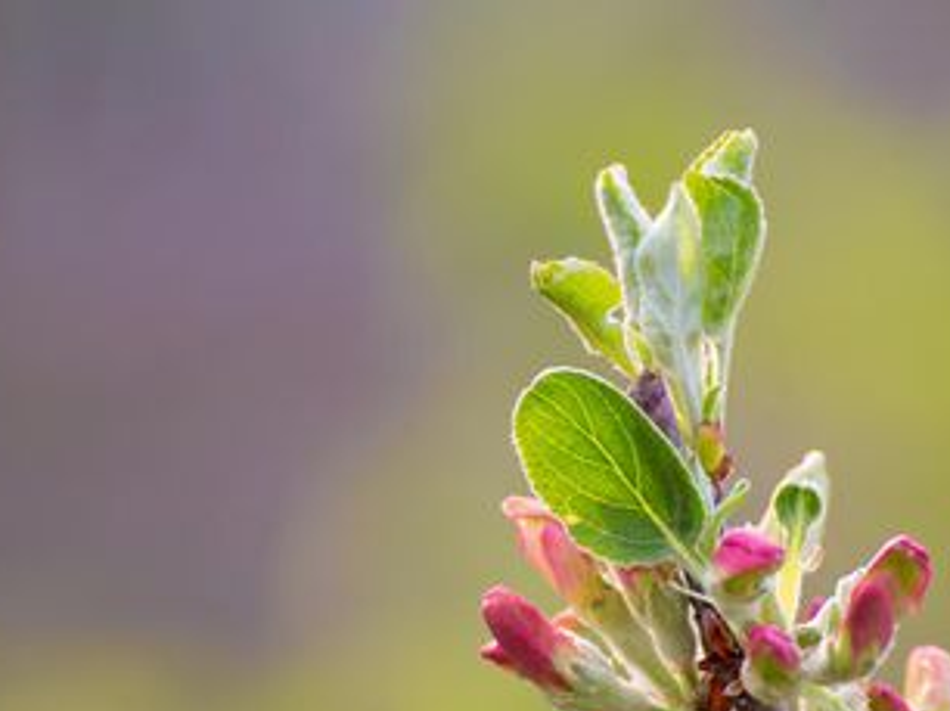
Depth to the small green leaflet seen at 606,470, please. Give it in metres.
Roughly 0.261 metres

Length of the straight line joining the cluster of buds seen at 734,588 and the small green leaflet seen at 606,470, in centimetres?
Roughly 1.7 centimetres

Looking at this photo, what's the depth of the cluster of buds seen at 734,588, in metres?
Roughly 0.263 metres

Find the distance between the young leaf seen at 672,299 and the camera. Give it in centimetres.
Roughly 27.1 centimetres

